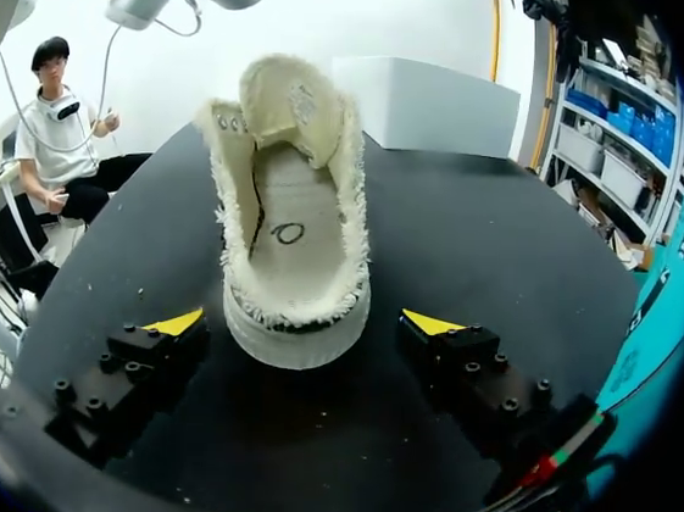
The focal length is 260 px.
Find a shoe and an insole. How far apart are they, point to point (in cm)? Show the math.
Shoe: pixel (281, 234), depth ~ 17.6 cm
Insole: pixel (299, 252), depth ~ 16.0 cm
Offset in the image plane ~ 1.7 cm
Depth offset = 17.6 - 16.0 = 1.6 cm
Distance = sqrt(offset in the image plane**2 + depth offset**2) = sqrt(1.7**2 + 1.6**2) = 2.3 cm
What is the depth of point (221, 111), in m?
0.147
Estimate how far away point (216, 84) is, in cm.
124.3
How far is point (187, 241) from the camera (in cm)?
18.6
